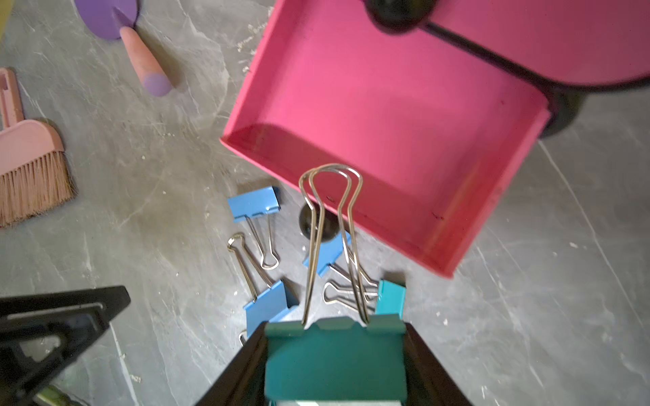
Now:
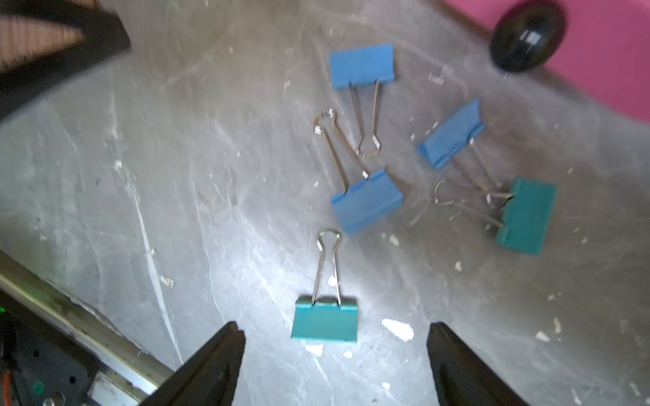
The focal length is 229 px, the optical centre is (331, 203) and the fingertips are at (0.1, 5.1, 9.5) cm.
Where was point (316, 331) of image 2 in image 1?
out of view
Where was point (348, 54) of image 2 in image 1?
[240, 198]
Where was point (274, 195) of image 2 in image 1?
[206, 304]
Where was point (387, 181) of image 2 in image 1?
[283, 289]
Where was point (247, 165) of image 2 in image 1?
[185, 283]
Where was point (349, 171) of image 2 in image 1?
[258, 281]
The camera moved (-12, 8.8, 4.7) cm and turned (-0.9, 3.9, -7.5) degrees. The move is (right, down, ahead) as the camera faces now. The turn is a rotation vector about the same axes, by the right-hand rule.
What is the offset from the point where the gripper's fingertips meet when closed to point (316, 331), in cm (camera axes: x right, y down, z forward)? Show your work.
Same point in image 1: out of view, so can't triangulate
Estimated depth ≈ 17.8 cm
Right of the camera ≈ -1.2 cm
Down from the camera ≈ 9.3 cm
Offset = (right, down, depth) − fingertips = (-1.2, 9.3, 17.8) − (0.1, 5.1, 9.5) = (-1.3, 4.2, 8.3) cm
Between the fingers? no
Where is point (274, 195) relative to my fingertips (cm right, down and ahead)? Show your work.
Same point in image 1: (206, 304)
Lens distortion: small
Without the rotation = (206, 304) rotated by (0.9, -3.9, 7.5) degrees = (173, 285)
Shift in x = 173 − 274 = -101 px
Pixels from centre = 173 − 331 = -158 px
Depth = (focal length × move right − pixels from centre × move ahead) / shift = (229 × (-12) − (-158) × 4.7) / (-101) = (-2748 − (-742.6)) / (-101) = -2005.4 / (-101) = 19.9 cm
Right of the camera = (x − centre x) × depth / focal length = (274 − 331) × 19.9 / 229 = -5.0 cm
Down from the camera = (y − centre y) × depth / focal length = (195 − 203) × 19.9 / 229 = -0.7 cm
Offset = (right, down, depth) − fingertips = (-5.0, -0.7, 19.9) − (0.1, 5.1, 9.5) = (-5.1, -5.8, 10.4) cm
Between the fingers? no
